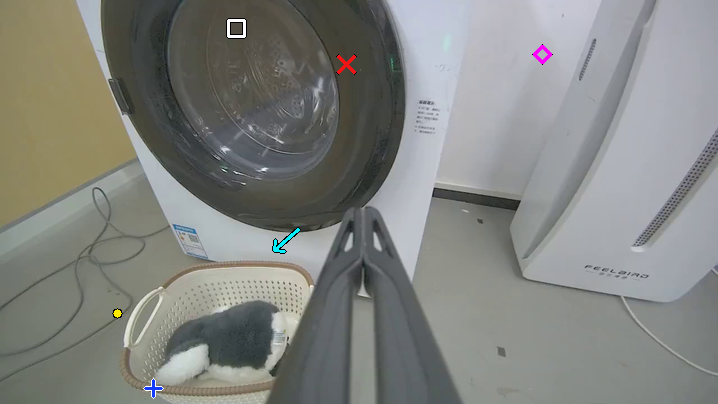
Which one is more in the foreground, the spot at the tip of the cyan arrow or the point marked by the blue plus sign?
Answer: point marked by the blue plus sign
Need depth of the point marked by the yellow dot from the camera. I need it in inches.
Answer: 24.8
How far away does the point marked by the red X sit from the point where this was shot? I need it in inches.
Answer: 13.7
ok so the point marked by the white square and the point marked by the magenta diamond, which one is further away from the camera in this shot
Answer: point marked by the magenta diamond
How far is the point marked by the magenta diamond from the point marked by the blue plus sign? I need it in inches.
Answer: 42.3
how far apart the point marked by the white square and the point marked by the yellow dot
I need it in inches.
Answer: 27.2
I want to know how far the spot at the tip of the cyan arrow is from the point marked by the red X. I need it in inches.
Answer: 17.4
